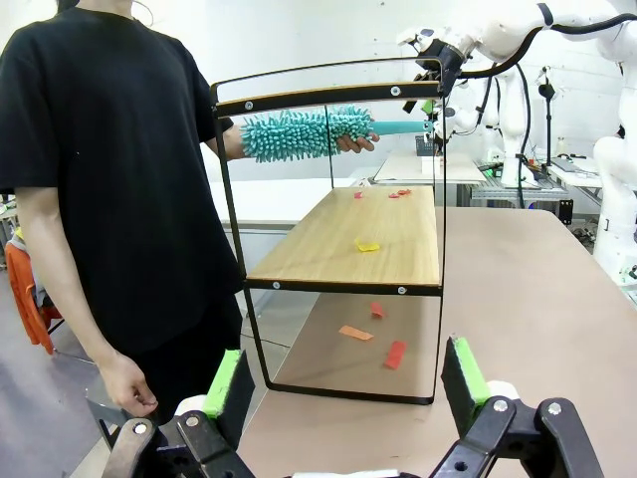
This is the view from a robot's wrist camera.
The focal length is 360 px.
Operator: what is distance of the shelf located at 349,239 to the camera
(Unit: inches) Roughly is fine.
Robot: 17 in
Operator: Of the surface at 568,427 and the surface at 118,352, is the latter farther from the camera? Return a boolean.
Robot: true
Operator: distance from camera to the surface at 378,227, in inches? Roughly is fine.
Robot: 19 in
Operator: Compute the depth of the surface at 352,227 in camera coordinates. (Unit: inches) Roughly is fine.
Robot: 19 in
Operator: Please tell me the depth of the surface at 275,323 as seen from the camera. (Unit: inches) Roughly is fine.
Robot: 82 in
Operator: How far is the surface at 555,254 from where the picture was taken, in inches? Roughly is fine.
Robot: 27 in
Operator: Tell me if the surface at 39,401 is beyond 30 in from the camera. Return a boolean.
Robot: true
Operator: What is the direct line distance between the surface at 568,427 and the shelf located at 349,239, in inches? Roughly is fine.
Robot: 15 in
